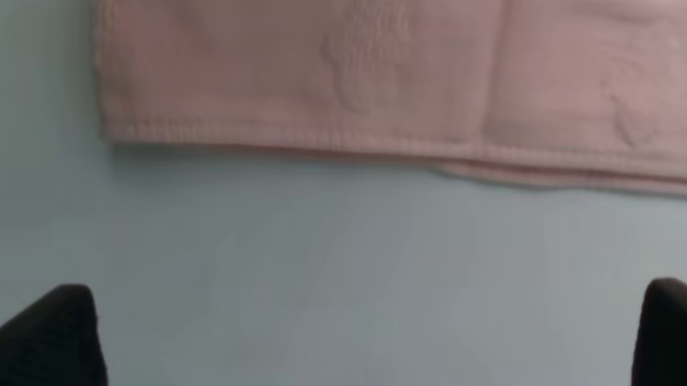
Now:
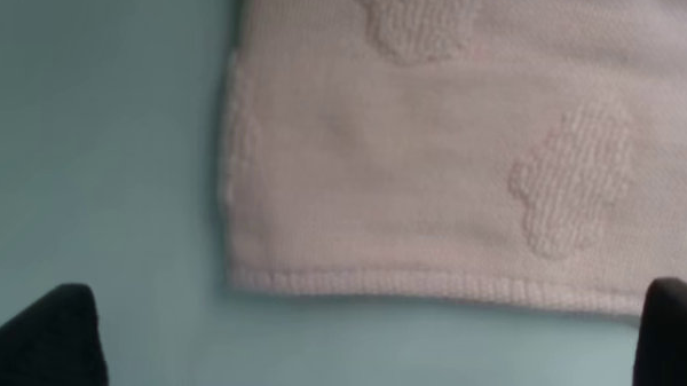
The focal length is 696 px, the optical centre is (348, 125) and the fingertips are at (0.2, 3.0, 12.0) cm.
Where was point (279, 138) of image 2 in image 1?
[135, 15]
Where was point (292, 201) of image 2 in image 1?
[148, 66]
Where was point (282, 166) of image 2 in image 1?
[138, 37]
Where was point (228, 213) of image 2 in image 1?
[97, 77]
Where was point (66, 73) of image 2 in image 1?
out of view
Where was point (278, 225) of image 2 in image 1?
[138, 85]
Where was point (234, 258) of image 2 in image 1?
[104, 113]
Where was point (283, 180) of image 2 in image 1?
[139, 49]
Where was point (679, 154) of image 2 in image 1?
[444, 24]
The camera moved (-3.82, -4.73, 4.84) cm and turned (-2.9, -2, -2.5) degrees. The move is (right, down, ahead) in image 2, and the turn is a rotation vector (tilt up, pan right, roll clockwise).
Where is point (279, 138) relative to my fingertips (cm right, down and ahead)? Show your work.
Same point in image 1: (135, 15)
Lens distortion: small
Without the rotation = (135, 15) rotated by (2.9, 2, 2.5) degrees = (165, -29)
Parallax in y = -29 - 138 = -167 px
Pixels from centre = -29 - 125 = -154 px
Depth = (focal length · move down - pixels from centre · move ahead) / parallax = (696 · (-4.73) - (-154) · 4.84) / (-167) = (-3292.08 - (-745.36)) / (-167) = -2546.72 / (-167) = 15.2 cm
Right of the camera = (x - centre x) · depth / focal length = (279 - 348) · 15.2 / 696 = -1.5 cm
Down from the camera = (y - centre y) · depth / focal length = (138 - 125) · 15.2 / 696 = 0.3 cm
From the fingertips = (right, down, depth) - fingertips = (-1.5, 0.3, 15.2) - (0.2, 3.0, 12.0) = (-1.7, -2.7, 3.2) cm
Would the fingertips close on that exact spot? no
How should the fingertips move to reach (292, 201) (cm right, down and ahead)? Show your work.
Same point in image 1: (148, 66)
Lens distortion: small
Without the rotation = (148, 66) rotated by (2.9, 2, 2.5) degrees = (176, 23)
Parallax in y = 23 - 201 = -178 px
Pixels from centre = 23 - 125 = -102 px
Depth = (focal length · move down - pixels from centre · move ahead) / parallax = (696 · (-4.73) - (-102) · 4.84) / (-178) = (-3292.08 - (-493.68)) / (-178) = -2798.4 / (-178) = 15.7 cm
Right of the camera = (x - centre x) · depth / focal length = (292 - 348) · 15.7 / 696 = -1.3 cm
Down from the camera = (y - centre y) · depth / focal length = (201 - 125) · 15.7 / 696 = 1.7 cm
From the fingertips = (right, down, depth) - fingertips = (-1.3, 1.7, 15.7) - (0.2, 3.0, 12.0) = (-1.5, -1.3, 3.7) cm
Would the fingertips close on that exact spot? no
